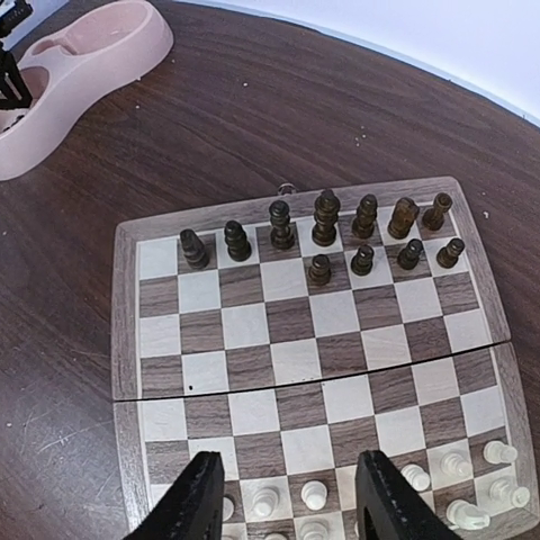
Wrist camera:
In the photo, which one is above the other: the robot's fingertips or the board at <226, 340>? the board at <226, 340>
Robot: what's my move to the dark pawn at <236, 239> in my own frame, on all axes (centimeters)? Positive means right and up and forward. [-3.3, 0.4, 17.2]
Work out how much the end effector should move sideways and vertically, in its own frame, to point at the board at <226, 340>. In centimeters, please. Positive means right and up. [-4.1, -6.0]
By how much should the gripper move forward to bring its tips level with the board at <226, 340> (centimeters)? 14.9
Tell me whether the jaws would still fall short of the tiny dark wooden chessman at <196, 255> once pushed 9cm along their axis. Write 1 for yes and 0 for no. 1
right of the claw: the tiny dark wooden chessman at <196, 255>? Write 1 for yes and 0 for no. 0
